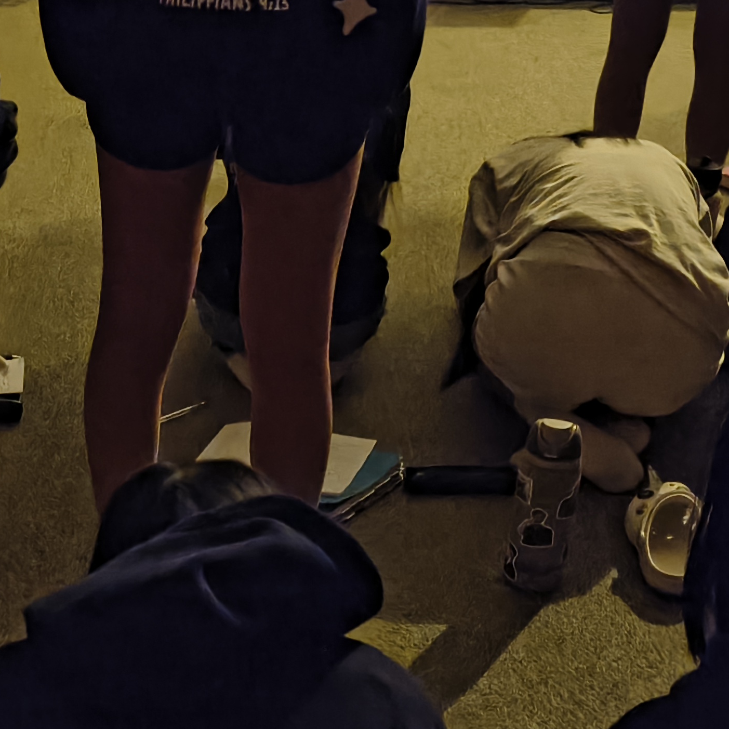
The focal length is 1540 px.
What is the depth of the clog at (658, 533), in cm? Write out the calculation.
Endpoints: (679, 481), (653, 589)
Physical size ≈ 16.9 cm
Apparent size = √((679 − 653)² + (589 − 481)²) = 111 px
Depth = focal length × physical size / apparent size = 1540 × 16.9 / 111 = 234.5 cm
